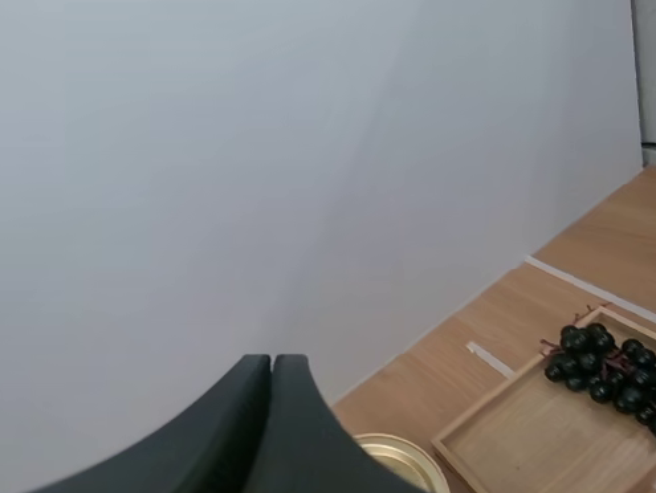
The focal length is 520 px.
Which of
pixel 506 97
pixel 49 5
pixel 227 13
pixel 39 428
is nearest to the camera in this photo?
pixel 49 5

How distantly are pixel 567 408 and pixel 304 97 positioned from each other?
41.9 cm

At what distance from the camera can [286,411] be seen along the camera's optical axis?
0.089 meters

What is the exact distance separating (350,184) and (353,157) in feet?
0.102

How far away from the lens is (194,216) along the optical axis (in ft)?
1.611

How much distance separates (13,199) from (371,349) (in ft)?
1.439

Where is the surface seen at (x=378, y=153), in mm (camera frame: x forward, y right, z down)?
(562, 55, -102)

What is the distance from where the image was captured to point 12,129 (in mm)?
392

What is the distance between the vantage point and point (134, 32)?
407mm

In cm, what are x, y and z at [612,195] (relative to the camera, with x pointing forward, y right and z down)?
(77.6, 43.3, -7.8)

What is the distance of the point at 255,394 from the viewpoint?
0.324 ft

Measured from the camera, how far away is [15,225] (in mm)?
419

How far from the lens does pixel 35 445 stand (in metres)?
0.504

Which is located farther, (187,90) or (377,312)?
(377,312)

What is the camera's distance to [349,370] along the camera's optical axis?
66.5cm

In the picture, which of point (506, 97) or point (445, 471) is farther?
point (506, 97)

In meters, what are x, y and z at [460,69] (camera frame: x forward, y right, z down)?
(0.571, 0.148, -0.198)

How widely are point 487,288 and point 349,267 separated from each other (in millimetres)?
238

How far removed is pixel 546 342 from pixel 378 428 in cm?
22.1

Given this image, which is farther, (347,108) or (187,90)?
(347,108)

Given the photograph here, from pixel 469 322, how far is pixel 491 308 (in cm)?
3.7

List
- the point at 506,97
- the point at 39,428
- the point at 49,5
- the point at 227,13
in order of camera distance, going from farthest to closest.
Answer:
the point at 506,97
the point at 39,428
the point at 227,13
the point at 49,5

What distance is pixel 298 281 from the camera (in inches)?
22.78
